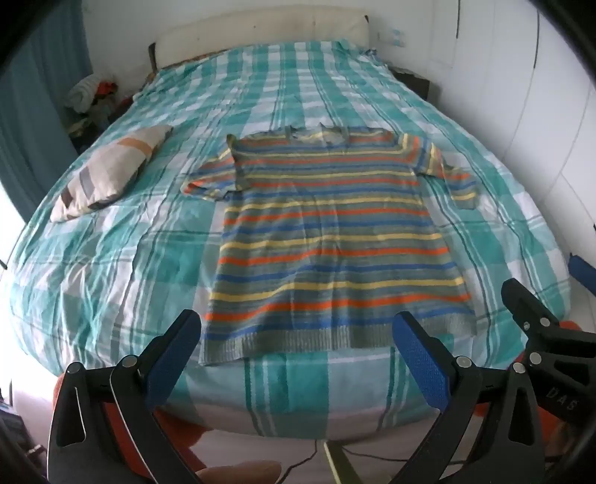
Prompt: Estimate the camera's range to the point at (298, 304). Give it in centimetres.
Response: 27.9 cm

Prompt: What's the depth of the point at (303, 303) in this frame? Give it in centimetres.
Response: 28.0 cm

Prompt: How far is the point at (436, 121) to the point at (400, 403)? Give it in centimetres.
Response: 89.3 cm

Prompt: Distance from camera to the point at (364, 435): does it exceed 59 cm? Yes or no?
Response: No

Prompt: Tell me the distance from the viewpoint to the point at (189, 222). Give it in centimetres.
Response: 38.6 cm

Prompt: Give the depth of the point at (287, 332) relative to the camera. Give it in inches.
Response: 10.4 in

